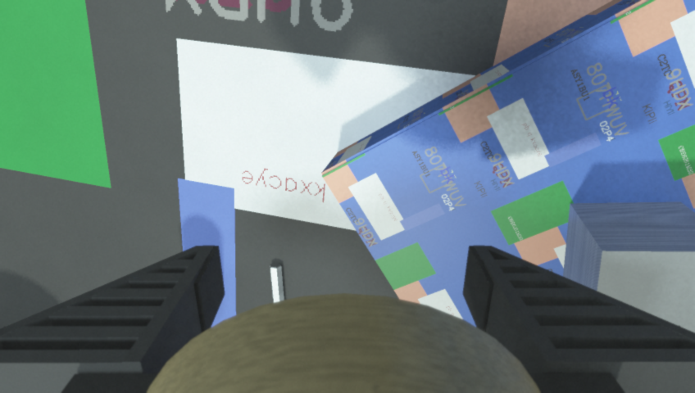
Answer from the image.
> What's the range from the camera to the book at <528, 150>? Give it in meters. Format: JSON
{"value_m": 0.154}
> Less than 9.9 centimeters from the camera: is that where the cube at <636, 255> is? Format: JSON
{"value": false}
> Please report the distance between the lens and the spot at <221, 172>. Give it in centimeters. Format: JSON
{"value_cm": 21.9}
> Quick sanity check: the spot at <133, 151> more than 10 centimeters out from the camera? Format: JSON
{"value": true}
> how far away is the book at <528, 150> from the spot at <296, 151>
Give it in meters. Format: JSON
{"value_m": 0.103}
